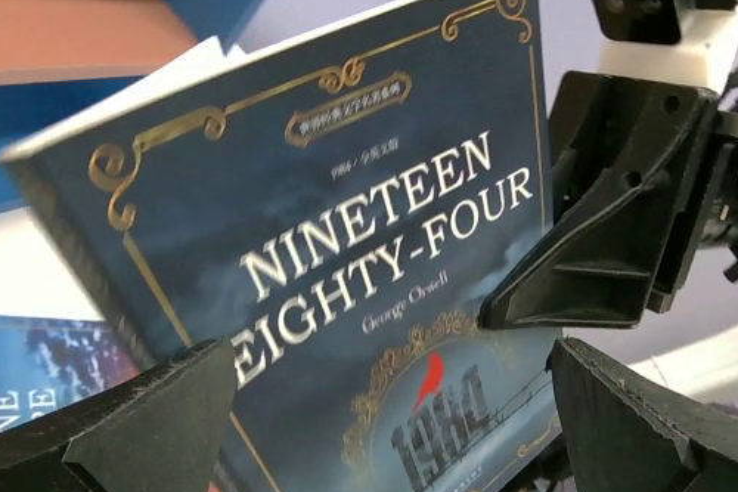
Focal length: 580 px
How far is the fingertip position from the blue cover at (383, 142), in metres? Just the number. 0.059
